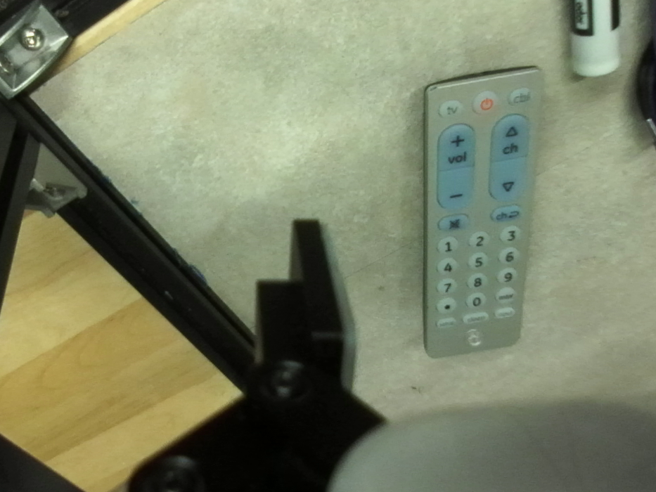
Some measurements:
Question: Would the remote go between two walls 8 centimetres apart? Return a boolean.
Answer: True

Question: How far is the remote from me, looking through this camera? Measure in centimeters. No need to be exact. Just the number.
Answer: 31

